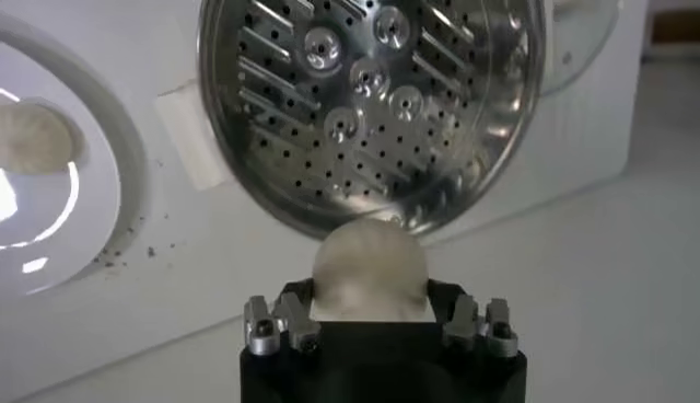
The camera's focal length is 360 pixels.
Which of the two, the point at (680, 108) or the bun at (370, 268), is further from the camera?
point at (680, 108)

